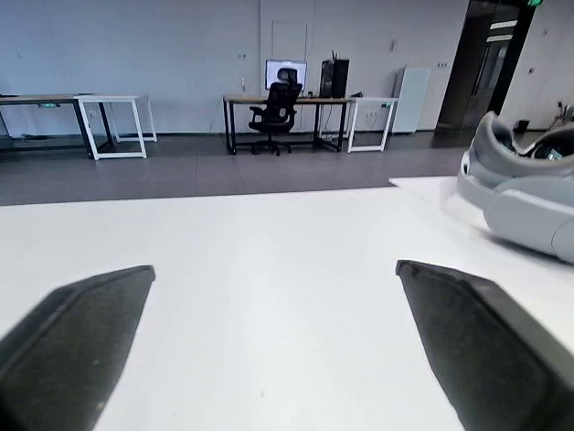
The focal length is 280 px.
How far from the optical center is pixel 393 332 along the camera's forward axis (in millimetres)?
208

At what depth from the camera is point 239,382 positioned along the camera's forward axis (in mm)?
168

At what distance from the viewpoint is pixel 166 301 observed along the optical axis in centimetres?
23.2

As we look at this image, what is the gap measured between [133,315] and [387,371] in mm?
166

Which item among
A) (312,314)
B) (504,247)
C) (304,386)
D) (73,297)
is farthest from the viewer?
(504,247)

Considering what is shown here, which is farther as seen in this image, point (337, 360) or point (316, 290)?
point (316, 290)

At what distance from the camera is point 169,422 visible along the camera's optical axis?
14.5 cm

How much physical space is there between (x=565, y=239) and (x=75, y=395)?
39.6cm

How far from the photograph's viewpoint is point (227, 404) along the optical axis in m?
0.15

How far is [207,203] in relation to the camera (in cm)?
42.0

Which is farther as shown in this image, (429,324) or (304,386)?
(304,386)

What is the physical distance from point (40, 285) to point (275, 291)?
0.22 metres

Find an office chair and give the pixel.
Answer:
[274,106]

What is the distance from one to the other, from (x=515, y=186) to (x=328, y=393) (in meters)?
0.31

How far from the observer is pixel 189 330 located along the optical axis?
0.668 feet

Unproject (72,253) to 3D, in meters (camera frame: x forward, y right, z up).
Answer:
(0.299, -0.235, -0.042)

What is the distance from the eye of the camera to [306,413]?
0.15 m

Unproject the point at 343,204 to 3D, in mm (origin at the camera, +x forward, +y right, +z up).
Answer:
(429, 86, 16)
